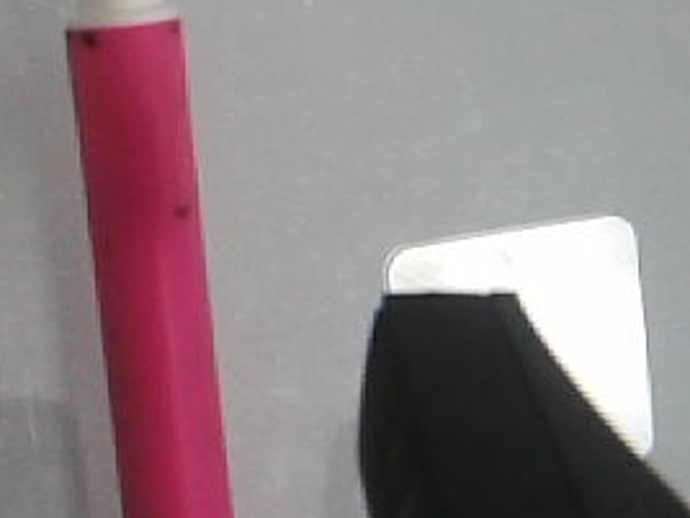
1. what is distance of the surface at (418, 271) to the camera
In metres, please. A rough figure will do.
approximately 0.19 m
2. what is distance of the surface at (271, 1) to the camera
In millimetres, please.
approximately 178 mm
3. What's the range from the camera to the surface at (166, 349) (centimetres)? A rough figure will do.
approximately 17 cm
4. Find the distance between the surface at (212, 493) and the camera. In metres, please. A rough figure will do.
approximately 0.18 m
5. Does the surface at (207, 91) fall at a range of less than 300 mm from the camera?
yes
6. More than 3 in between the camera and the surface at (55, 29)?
yes
